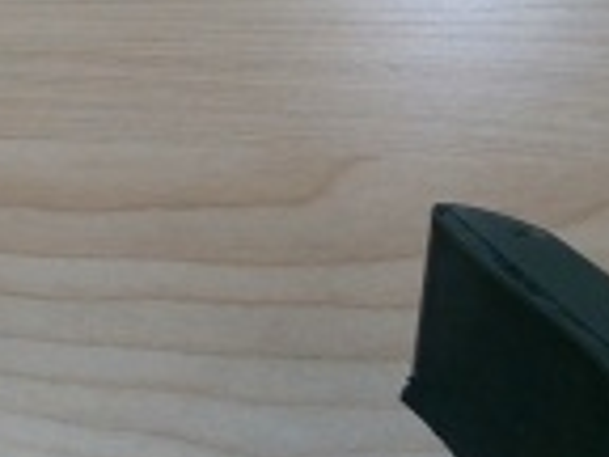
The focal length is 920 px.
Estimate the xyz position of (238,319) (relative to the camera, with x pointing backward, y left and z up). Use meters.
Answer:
(-0.168, 0.012, -0.016)

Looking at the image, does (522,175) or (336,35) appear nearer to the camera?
(522,175)

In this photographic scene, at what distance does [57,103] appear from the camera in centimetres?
20.2

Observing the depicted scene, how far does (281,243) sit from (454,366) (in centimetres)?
8.1

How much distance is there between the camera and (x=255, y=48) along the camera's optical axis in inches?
8.31

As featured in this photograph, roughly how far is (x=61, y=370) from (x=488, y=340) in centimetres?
9.1

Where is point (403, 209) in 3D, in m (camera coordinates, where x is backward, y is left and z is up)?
(-0.183, -0.018, 0.004)

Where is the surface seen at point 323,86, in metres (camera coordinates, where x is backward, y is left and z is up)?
(-0.203, -0.003, 0.030)

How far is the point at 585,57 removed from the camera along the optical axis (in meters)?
0.208

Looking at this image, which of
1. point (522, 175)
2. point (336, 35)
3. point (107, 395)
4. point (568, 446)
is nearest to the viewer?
point (568, 446)

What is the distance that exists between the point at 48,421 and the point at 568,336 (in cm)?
10.1

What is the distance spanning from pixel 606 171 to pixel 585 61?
30 mm

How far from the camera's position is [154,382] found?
0.160m

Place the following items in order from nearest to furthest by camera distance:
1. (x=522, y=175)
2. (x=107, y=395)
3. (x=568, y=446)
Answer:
(x=568, y=446), (x=107, y=395), (x=522, y=175)

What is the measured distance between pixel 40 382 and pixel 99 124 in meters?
0.063

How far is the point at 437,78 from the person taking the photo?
204 mm

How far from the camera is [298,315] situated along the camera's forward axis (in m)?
0.169

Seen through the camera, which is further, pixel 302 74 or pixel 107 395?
pixel 302 74

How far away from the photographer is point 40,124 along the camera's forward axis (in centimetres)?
19.7

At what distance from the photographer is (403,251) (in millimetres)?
177

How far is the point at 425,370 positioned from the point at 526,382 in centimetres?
2.3

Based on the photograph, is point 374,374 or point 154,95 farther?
point 154,95

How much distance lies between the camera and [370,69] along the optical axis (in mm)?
207
